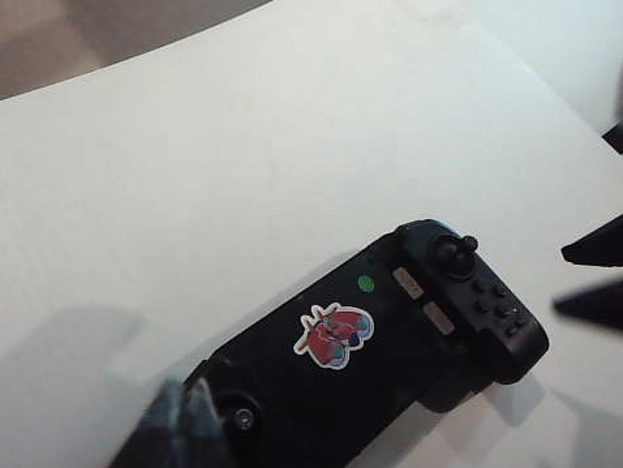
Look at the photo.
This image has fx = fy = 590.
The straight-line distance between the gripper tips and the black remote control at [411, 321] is 277 millimetres.
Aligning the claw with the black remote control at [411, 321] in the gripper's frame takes 106 millimetres to the right and 165 millimetres down.
